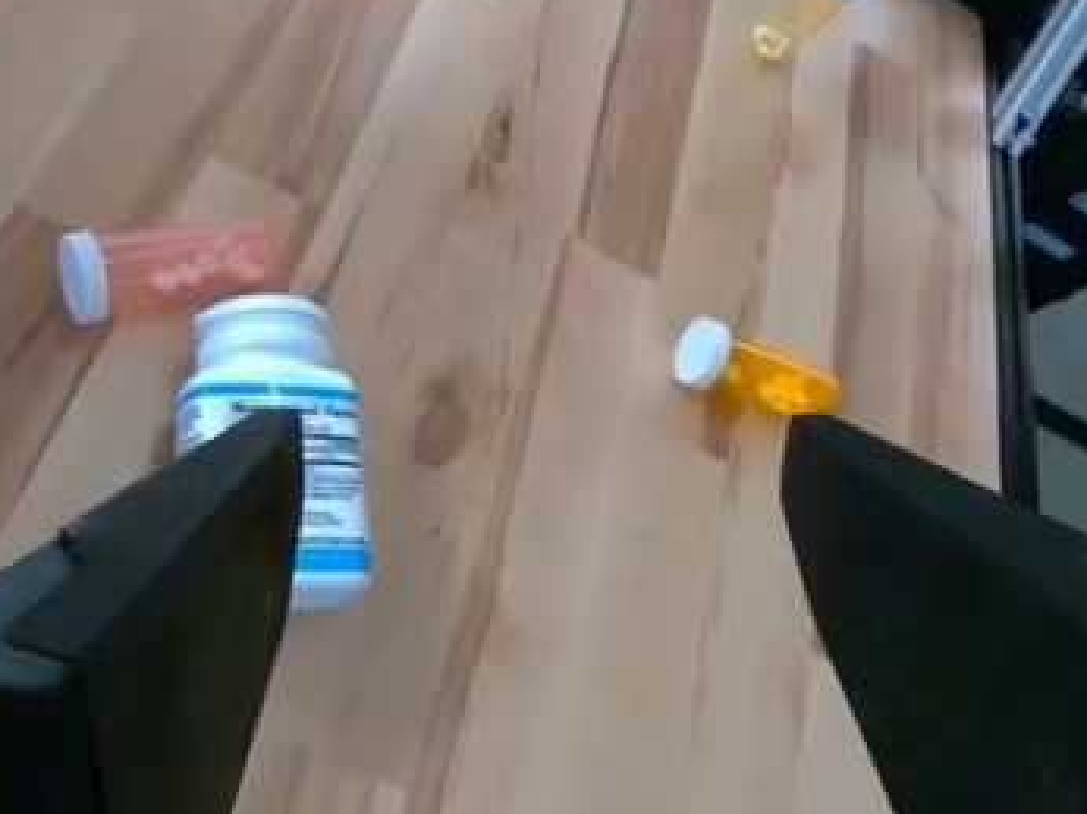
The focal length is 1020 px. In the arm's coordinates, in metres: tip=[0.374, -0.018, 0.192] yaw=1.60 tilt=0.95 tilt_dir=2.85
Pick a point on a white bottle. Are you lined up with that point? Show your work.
White bottle: at (328, 466)
Spot straight below the gripper: (199, 713)
Error right in the picture ~ 0.020 m
Error up in the picture ~ 0.059 m
Picture right, in the arm's axes = (cos(yaw), sin(yaw)) = (cos(1.60), sin(1.60)) = (-0.029, 1.000)
Picture up, in the arm's axes = (-sin(yaw), cos(yaw)) = (-1.000, -0.029)
Move = error right * picture right + error up * picture up = 0.020 * (-0.029, 1.000) + 0.059 * (-1.000, -0.029) = (-0.060, 0.018) m
New position = tip + move = (0.374, -0.018) + (-0.060, 0.018) = (0.314, 0.000) m
Distance to move = sqrt((-0.060)**2 + 0.018**2) = 0.063 m
Lined up (within 0.02 m)? 0.063 >= 0.02, so no
